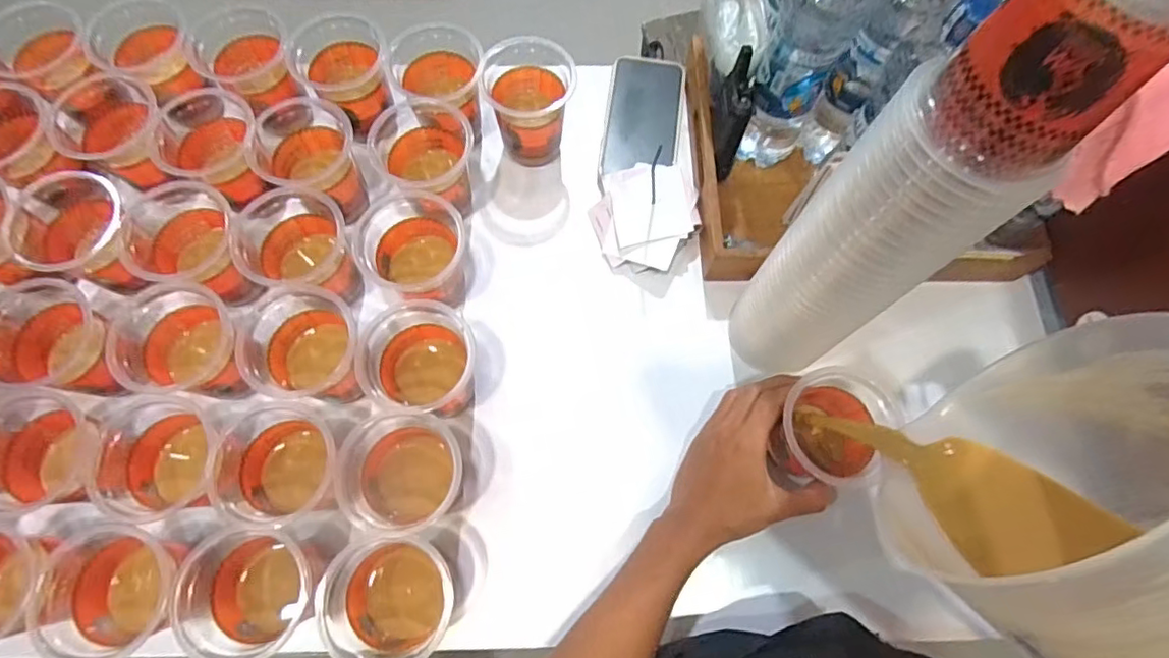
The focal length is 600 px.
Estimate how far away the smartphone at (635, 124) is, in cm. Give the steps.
Edge pixels: (618, 60), (600, 191)
Actual size across the line of sight ≈ 14.5 cm
Apparent size = √((618 − 600)² + (191 − 60)²) = 132 px
Distance = focal length × actual size ÷ apparent size = 600 × 14.5 ÷ 132 = 65.9 cm
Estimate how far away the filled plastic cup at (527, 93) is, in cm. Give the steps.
Edge pixels: (527, 35), (527, 166)
Actual size across the line of sight ≈ 12.9 cm
Apparent size = 166 − 35 = 131 px
Distance = focal length × actual size ÷ apparent size = 600 × 12.9 ÷ 131 = 59.1 cm
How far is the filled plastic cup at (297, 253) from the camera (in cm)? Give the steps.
Edge pixels: (231, 243), (350, 243)
Actual size across the line of sight ≈ 10.6 cm
Apparent size = 350 − 231 = 119 px
Distance = focal length × actual size ÷ apparent size = 600 × 10.6 ÷ 119 = 53.4 cm
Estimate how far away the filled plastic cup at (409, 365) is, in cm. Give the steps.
Edge pixels: (359, 358), (474, 358)
Actual size across the line of sight ≈ 9.8 cm
Apparent size = 474 − 359 = 115 px
Distance = focal length × actual size ÷ apparent size = 600 × 9.8 ÷ 115 = 51.1 cm
